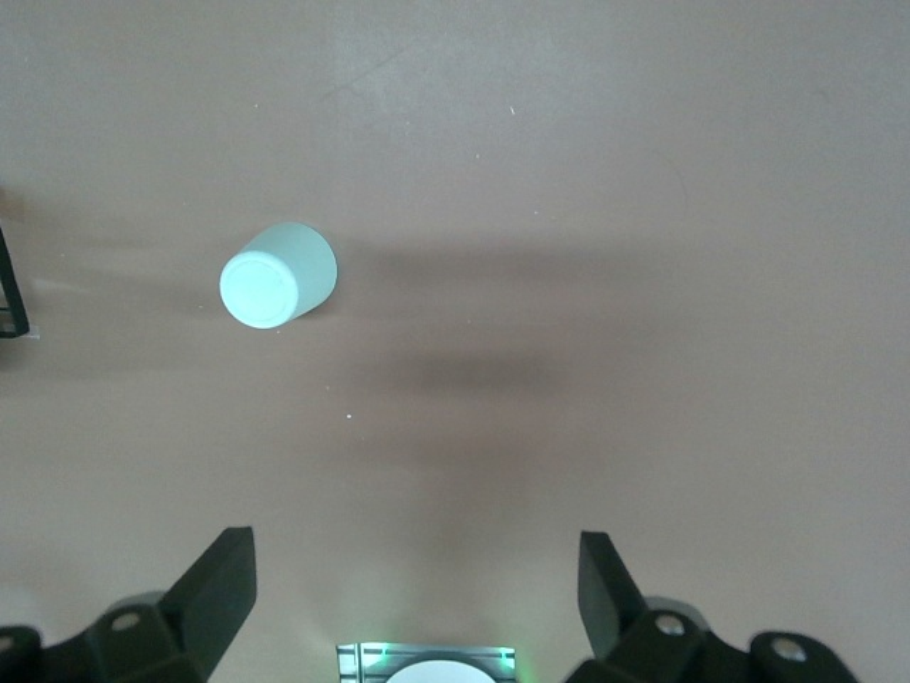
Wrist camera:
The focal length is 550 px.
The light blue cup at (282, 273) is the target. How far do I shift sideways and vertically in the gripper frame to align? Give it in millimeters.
left: 110 mm / up: 82 mm
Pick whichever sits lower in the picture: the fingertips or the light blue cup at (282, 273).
the fingertips
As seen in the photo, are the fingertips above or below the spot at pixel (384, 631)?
above
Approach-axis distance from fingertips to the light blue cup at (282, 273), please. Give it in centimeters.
23.0 cm
